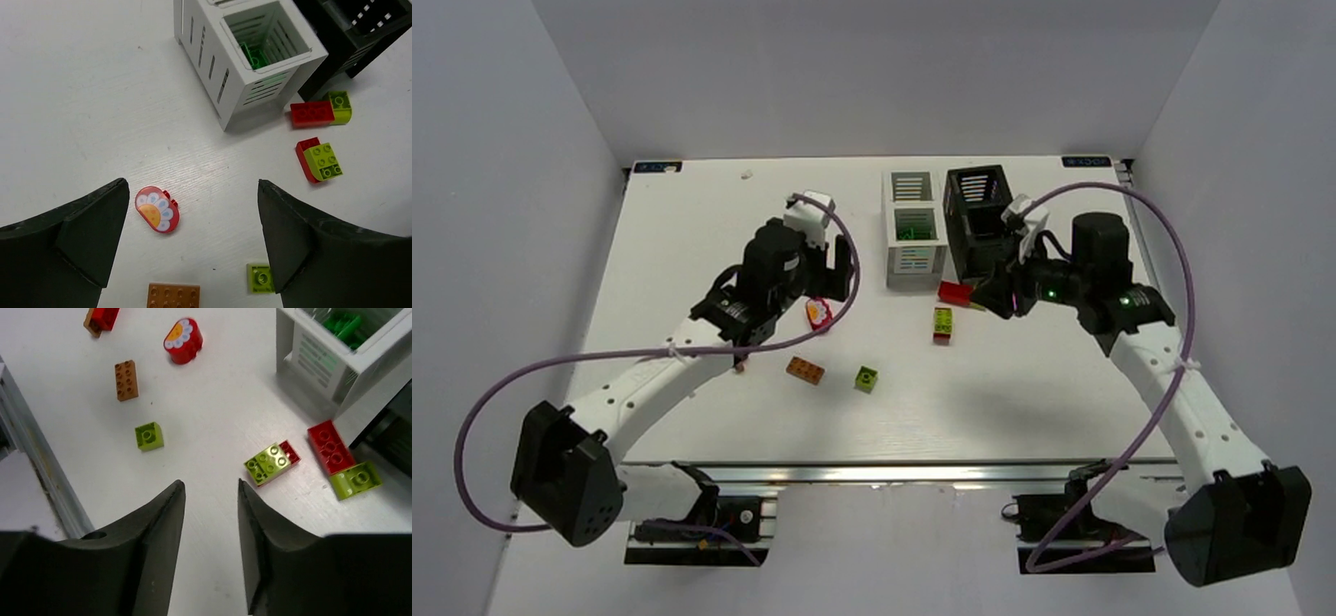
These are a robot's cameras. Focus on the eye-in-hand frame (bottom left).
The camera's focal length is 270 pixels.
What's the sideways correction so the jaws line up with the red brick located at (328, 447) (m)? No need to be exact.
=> 0.14 m right to line up with the red brick located at (328, 447).
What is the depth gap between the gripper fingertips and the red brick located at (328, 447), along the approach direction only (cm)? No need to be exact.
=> 14 cm from the fingertips.
